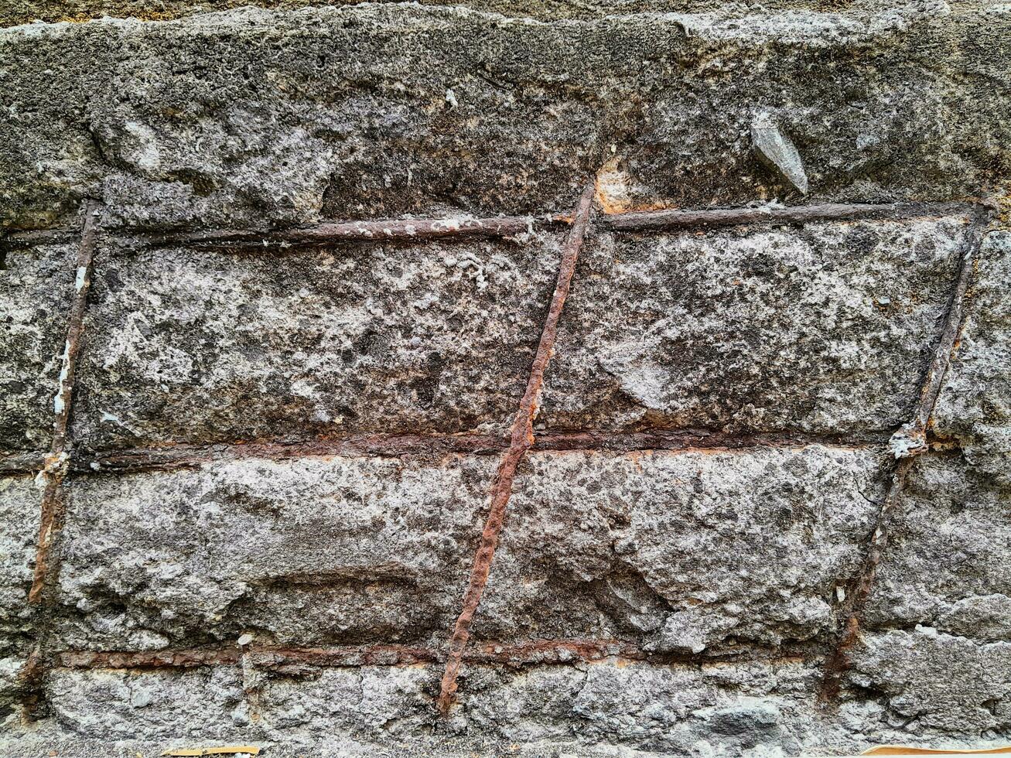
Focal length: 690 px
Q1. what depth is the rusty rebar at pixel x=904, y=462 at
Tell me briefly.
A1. The depth is 16.9 inches.

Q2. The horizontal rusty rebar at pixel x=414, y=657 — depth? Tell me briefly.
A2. Depth: 17.5 inches.

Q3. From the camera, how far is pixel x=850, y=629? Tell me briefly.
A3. I'd estimate 17.4 inches.

